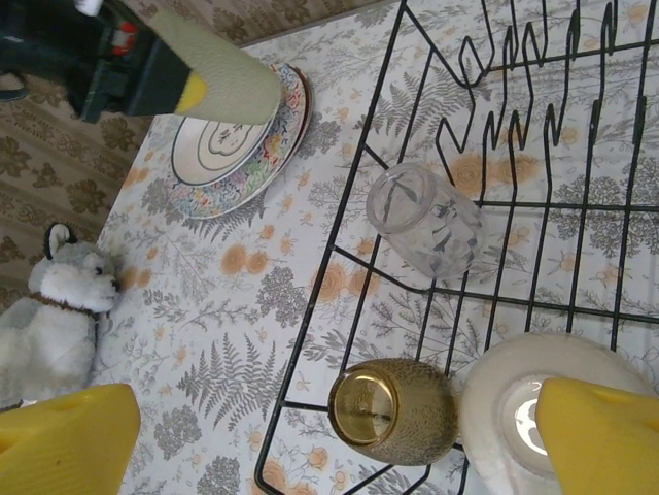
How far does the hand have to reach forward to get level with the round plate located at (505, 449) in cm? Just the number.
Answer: 7.5
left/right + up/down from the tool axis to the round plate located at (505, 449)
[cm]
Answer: 9.0 to the right and 11.3 down
